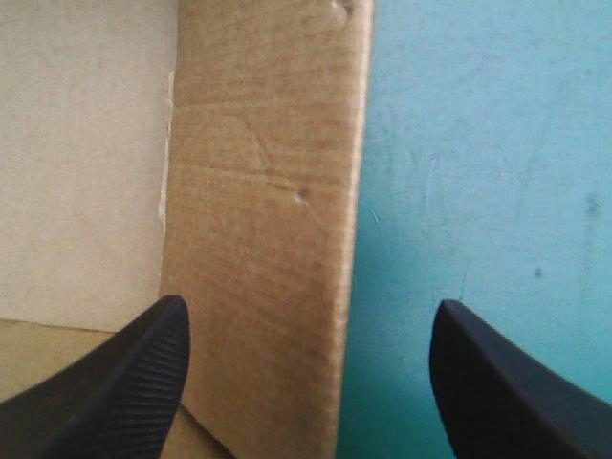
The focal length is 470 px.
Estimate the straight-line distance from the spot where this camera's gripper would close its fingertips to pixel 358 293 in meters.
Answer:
0.098

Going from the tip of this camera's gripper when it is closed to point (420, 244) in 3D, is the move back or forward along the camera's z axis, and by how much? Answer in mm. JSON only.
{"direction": "forward", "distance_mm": 92}

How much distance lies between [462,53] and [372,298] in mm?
116

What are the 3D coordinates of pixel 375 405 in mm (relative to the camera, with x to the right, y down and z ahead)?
(33, 92, 219)

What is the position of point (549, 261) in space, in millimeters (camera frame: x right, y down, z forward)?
(108, 24, 211)

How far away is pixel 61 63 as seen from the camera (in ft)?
0.705

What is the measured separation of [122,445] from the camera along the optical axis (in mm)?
83

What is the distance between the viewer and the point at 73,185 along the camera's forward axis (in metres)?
0.218

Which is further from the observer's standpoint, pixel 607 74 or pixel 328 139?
pixel 607 74

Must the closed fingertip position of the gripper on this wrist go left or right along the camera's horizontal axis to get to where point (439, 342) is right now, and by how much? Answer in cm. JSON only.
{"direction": "right", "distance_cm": 3.1}

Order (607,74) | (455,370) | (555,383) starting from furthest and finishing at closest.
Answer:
(607,74)
(455,370)
(555,383)

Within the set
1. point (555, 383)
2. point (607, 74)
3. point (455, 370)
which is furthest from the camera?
point (607, 74)

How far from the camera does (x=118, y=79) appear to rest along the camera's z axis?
215mm

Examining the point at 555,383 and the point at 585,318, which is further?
the point at 585,318

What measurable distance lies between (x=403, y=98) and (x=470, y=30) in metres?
0.041

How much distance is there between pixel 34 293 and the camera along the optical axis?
220 mm

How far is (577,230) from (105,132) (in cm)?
21.5

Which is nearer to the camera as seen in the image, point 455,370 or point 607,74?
point 455,370

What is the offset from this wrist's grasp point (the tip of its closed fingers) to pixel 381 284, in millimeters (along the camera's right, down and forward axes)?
(34, 3, 94)

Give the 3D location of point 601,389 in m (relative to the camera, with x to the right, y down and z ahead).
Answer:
(0.132, 0.081, 0.212)

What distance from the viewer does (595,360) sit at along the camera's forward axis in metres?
0.212

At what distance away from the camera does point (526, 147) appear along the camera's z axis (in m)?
0.209

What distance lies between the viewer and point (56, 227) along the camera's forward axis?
8.61 inches

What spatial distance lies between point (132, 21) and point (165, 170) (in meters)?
0.068

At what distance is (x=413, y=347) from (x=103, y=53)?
0.635ft

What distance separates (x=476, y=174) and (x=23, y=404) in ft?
0.618

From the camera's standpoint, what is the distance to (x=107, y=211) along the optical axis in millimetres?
218
